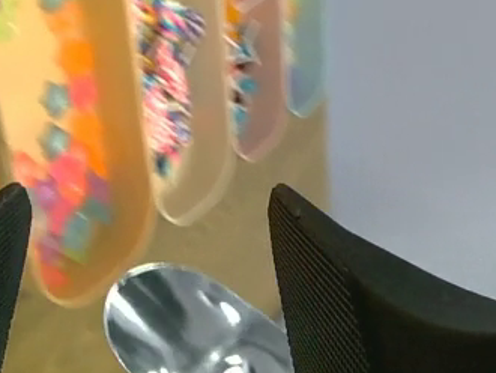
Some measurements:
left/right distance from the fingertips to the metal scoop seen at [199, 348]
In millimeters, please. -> 18 mm to the right
